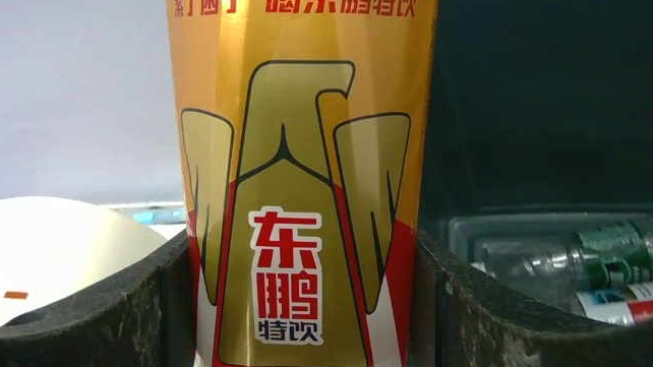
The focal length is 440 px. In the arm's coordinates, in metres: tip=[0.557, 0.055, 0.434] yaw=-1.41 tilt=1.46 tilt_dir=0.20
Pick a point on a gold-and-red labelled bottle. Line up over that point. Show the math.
Gold-and-red labelled bottle: pixel (303, 6)
Going straight down, the gripper lands at: (303, 232)
Gap right in the image ≈ 0.030 m
Gap up in the image ≈ 0.007 m
Image right, in the arm's axes = (cos(yaw), sin(yaw)) = (cos(-1.41), sin(-1.41)) = (0.160, -0.987)
Image up, in the arm's axes = (-sin(yaw), cos(yaw)) = (0.987, 0.160)
Move = gap right × image right + gap up × image up = 0.030 × (0.160, -0.987) + 0.007 × (0.987, 0.160) = (0.012, -0.028) m
New position = tip + move = (0.557, 0.055) + (0.012, -0.028) = (0.569, 0.027) m
Distance to move = √(0.012² + (-0.028)²) = 0.030 m
Lined up before the move (within 0.02 m)? 0.030 ≥ 0.02, so no
